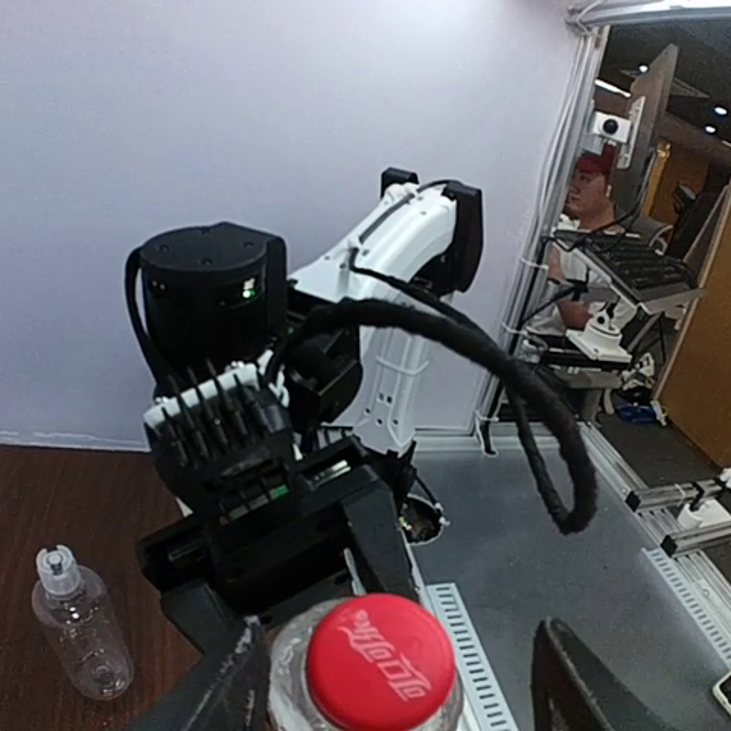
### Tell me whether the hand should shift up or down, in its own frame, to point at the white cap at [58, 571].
down

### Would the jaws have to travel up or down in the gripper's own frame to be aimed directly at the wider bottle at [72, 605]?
down

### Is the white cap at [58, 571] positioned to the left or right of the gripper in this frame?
left

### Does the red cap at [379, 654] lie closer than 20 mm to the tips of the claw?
yes

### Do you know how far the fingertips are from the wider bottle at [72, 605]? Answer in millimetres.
362 mm

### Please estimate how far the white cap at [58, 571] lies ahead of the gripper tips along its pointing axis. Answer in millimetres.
158 mm

